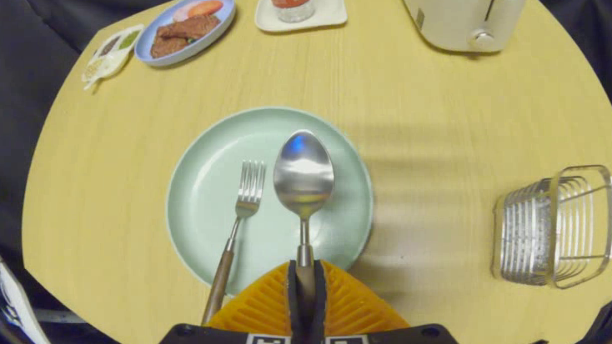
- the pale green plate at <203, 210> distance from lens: 27.5 cm
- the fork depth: 26.1 cm
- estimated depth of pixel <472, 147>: 25.0 cm
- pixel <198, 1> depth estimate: 39.4 cm
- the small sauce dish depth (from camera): 39.9 cm
